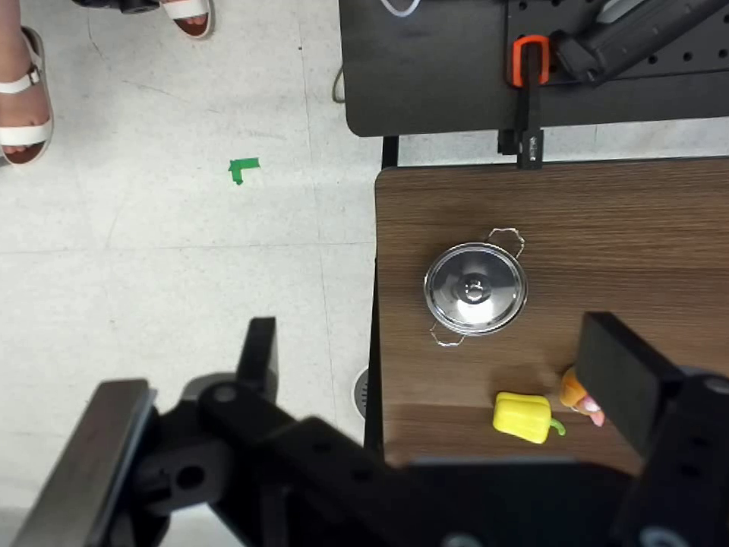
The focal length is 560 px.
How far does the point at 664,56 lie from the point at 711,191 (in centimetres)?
14.7

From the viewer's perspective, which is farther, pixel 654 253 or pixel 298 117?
pixel 298 117

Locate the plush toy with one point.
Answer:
(576, 392)

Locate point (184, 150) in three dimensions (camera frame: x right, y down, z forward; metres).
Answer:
(-0.459, -0.316, 1.403)

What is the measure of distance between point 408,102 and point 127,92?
108.8cm

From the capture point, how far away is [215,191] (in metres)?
1.434

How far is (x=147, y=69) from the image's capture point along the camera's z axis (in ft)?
4.388

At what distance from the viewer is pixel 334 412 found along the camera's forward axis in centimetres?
166.3

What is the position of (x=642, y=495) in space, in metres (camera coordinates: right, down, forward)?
(0.039, 0.031, 0.079)

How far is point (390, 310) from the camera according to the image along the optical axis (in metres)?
0.635

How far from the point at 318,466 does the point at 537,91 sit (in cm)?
45.6

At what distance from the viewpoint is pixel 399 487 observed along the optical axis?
81 mm

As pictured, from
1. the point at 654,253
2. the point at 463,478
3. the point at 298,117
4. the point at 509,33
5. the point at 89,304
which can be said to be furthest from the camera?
the point at 89,304

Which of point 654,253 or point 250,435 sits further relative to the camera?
point 654,253

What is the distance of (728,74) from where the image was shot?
0.489 meters

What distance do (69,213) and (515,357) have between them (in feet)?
4.448

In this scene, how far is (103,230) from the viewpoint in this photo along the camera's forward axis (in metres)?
1.525

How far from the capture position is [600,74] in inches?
17.91
